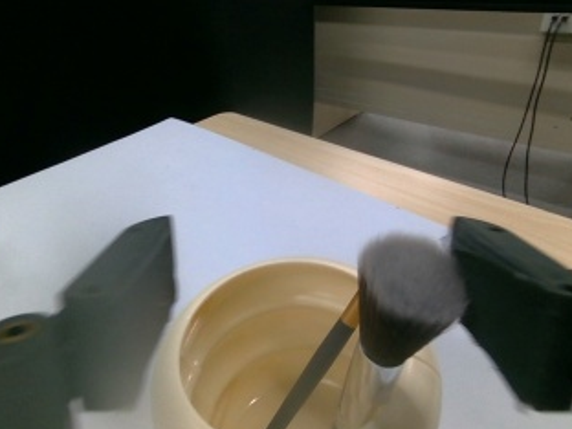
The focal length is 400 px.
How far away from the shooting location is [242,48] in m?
1.10

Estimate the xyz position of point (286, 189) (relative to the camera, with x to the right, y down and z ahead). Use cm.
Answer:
(0.1, -2.5, 40.5)

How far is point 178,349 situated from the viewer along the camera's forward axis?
13.8cm

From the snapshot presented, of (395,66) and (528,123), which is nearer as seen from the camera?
(528,123)

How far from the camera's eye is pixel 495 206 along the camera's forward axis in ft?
1.27

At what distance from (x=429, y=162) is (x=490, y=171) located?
0.761 feet

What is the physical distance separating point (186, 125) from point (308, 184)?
0.25 metres

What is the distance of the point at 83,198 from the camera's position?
0.43 meters

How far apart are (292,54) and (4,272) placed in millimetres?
1082

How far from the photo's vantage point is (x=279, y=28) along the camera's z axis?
1.16m

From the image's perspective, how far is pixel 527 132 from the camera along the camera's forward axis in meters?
1.28

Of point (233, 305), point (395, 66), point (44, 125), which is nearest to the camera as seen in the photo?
point (233, 305)

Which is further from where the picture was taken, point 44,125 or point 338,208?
point 44,125

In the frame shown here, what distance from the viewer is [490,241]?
0.262 feet

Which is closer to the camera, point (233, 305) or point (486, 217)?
point (233, 305)

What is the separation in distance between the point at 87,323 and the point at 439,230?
31.4 cm

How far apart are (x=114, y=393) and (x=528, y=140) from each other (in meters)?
1.49

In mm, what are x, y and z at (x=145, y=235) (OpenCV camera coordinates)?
(-31, 5, 86)

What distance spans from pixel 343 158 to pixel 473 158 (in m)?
1.33

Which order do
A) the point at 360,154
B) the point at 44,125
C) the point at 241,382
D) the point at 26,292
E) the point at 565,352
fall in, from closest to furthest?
1. the point at 565,352
2. the point at 241,382
3. the point at 26,292
4. the point at 360,154
5. the point at 44,125

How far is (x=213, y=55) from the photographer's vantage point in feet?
3.43

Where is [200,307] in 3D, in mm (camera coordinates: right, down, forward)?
(-33, 36, 154)

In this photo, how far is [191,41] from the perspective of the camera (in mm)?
983
